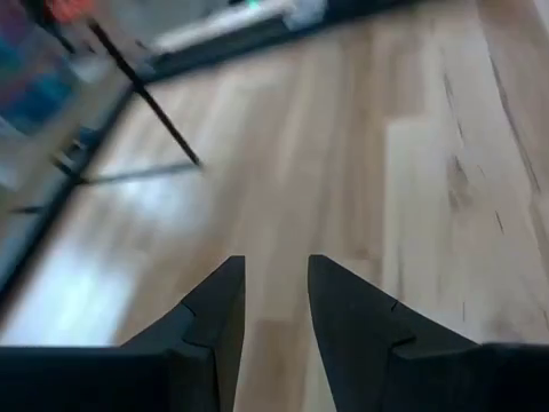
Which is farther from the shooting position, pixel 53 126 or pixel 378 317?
pixel 53 126

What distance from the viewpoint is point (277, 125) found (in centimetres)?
41.0

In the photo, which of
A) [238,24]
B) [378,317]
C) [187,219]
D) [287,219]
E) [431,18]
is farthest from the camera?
[238,24]

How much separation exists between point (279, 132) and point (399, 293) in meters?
0.220

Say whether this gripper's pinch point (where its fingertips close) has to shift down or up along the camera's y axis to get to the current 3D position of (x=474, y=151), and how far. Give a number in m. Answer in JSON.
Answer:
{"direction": "up", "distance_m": 0.061}

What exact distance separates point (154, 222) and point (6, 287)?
201 millimetres

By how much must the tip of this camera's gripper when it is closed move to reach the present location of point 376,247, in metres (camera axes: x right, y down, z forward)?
(0.071, 0.010, 0.160)

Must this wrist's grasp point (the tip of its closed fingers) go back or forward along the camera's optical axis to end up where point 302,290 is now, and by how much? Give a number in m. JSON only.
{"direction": "forward", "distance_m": 0.161}

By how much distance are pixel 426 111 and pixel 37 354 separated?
355 mm

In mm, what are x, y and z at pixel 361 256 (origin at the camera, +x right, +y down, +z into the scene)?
(62, 36, 270)

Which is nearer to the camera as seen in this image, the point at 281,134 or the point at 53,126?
the point at 53,126

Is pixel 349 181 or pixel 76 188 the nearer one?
pixel 349 181

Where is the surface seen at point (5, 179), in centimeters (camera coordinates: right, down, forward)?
(-18.0, -1.8, 23.4)

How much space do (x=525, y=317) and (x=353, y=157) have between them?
0.176 meters

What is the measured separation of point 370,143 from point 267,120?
0.438ft

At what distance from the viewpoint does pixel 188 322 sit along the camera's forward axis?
6.4cm

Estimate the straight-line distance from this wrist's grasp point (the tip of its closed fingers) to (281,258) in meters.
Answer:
0.186

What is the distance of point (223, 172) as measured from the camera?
394mm

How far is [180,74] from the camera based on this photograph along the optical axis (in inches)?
23.54

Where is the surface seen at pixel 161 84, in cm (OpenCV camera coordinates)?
(-18.9, -20.4, 60.9)

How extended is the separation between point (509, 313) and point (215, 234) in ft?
0.744

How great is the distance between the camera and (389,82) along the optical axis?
0.381 m

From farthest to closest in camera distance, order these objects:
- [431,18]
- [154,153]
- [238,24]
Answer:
[238,24] → [154,153] → [431,18]

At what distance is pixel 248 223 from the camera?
333 mm

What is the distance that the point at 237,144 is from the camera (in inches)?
16.39

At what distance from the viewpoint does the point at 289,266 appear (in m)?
0.287

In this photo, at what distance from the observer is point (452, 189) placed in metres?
0.277
